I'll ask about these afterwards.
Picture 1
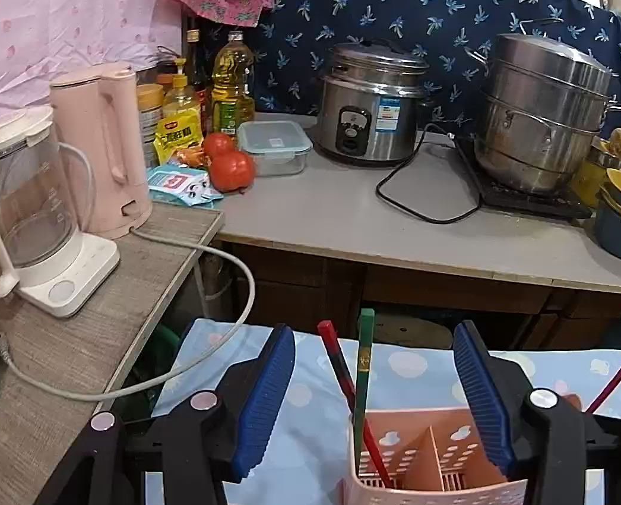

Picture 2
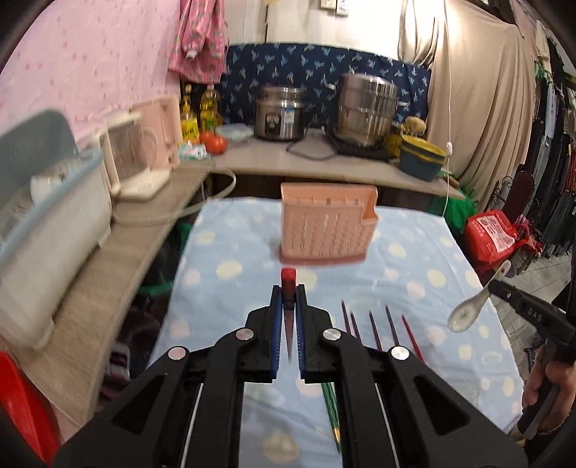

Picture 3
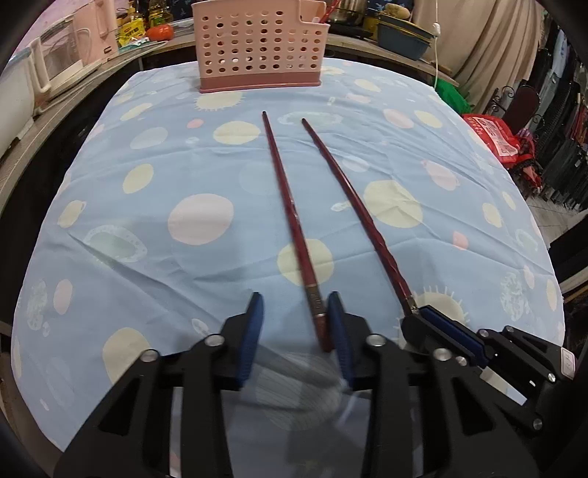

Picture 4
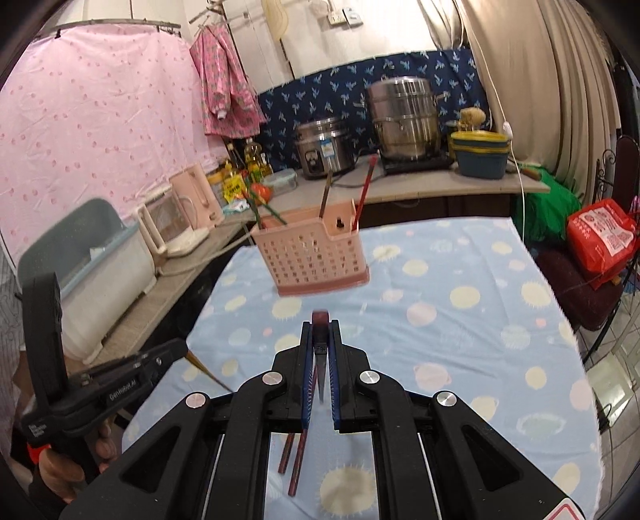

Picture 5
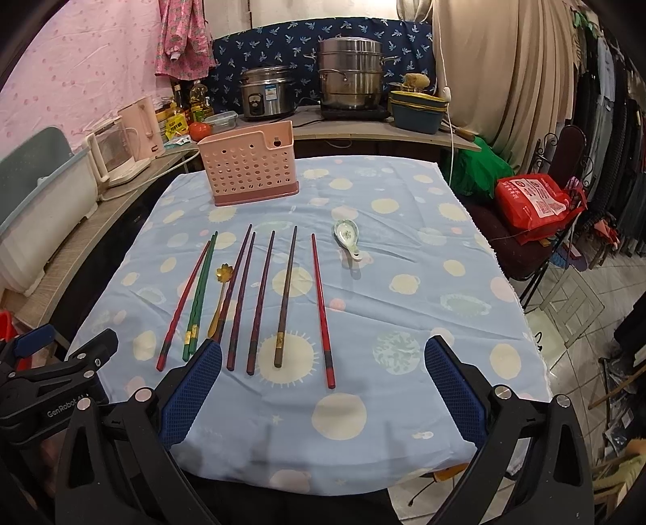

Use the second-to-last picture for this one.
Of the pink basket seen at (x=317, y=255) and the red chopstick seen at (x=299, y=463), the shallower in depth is the red chopstick.
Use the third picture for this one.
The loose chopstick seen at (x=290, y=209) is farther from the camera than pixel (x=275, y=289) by 29 millimetres.
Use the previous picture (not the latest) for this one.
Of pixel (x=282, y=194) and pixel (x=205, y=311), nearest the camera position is pixel (x=205, y=311).
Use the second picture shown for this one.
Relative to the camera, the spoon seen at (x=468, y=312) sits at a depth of 174 millimetres.
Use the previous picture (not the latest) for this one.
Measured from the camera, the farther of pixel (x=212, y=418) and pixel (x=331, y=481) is pixel (x=331, y=481).
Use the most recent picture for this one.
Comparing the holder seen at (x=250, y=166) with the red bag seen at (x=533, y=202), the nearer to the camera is the holder.
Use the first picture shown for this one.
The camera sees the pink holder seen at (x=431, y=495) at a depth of 182 millimetres.
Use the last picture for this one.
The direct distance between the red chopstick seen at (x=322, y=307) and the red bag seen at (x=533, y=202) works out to 992 millimetres.
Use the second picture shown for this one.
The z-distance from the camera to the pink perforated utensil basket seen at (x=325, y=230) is 391 millimetres.
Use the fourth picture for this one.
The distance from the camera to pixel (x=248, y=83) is 981 millimetres.
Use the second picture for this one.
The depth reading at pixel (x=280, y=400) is 238 millimetres.
